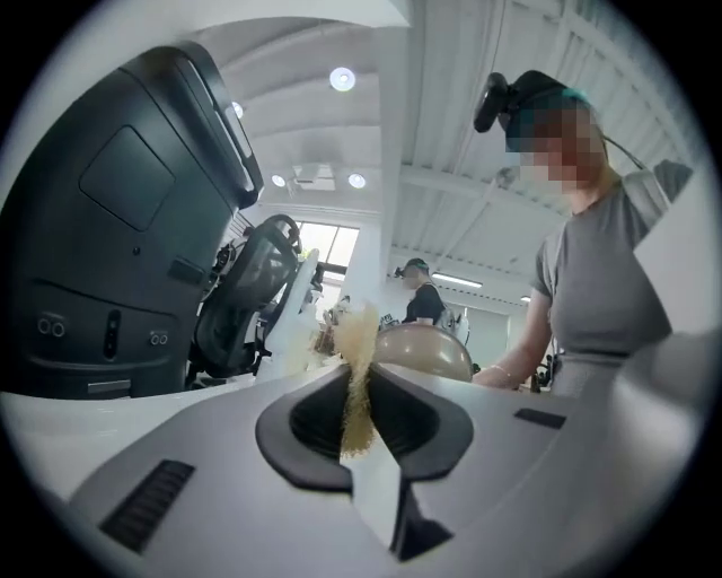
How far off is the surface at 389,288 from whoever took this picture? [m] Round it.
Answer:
It's roughly 4.54 metres from the lens.
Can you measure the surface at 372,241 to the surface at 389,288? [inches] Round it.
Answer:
It comes to 61 inches.
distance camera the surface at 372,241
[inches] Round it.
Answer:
197 inches.
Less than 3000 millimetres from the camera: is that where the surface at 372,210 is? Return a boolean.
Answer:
False
